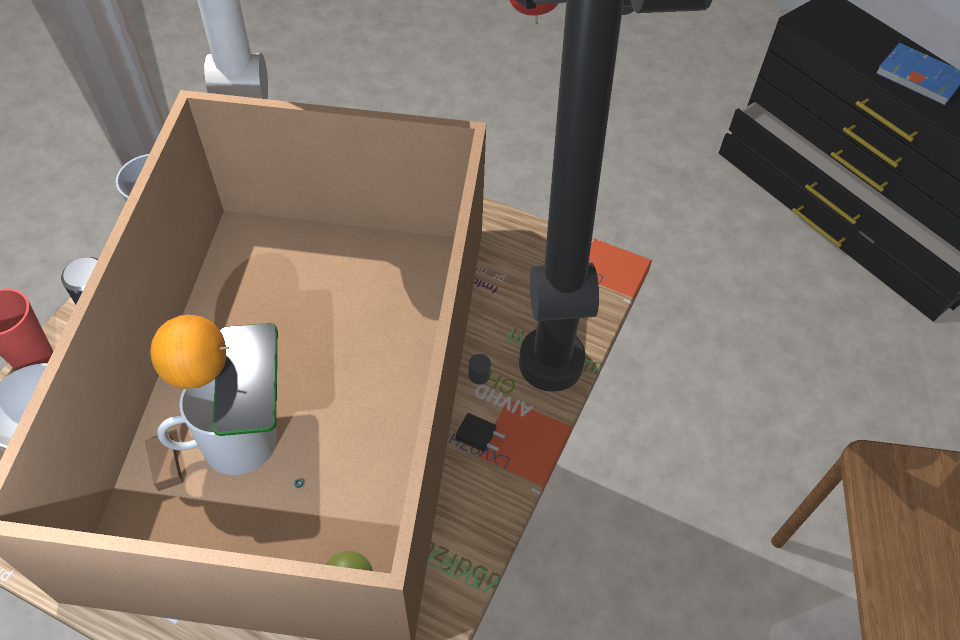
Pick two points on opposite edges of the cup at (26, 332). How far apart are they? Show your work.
Physical size ~ 8.8 cm
Edge pixels: (26, 297), (26, 366)
Size in pixels = 366 - 297 = 69 px
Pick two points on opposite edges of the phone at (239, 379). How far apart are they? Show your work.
Physical size ~ 7.0 cm
Edge pixels: (215, 379), (276, 379)
Size in pixels = 276 - 215 = 61 px
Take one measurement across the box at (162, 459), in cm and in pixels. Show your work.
Physical size ~ 6.3 cm
Edge pixels: (158, 438), (169, 487)
Size in pixels = sqrt((169 - 158)**2 + (487 - 438)**2) = 50 px
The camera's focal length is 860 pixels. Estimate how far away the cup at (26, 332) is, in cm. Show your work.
Depth = focal length * physical size / size in pixels = 860 * 8.8 / 69 = 109.7 cm
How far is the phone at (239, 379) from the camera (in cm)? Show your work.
Depth = focal length * physical size / size in pixels = 860 * 7.0 / 61 = 98.7 cm
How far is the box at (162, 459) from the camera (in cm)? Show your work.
Depth = focal length * physical size / size in pixels = 860 * 6.3 / 50 = 108.4 cm
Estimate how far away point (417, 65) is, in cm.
284.0
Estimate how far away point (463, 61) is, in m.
2.86
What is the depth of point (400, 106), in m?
2.73
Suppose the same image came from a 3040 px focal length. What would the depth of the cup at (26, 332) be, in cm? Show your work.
Depth = focal length * physical size / size in pixels = 3040 * 8.8 / 69 = 387.7 cm
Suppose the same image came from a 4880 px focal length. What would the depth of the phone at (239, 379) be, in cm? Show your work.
Depth = focal length * physical size / size in pixels = 4880 * 7.0 / 61 = 560.0 cm
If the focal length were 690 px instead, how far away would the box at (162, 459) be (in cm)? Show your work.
Depth = focal length * physical size / size in pixels = 690 * 6.3 / 50 = 86.9 cm
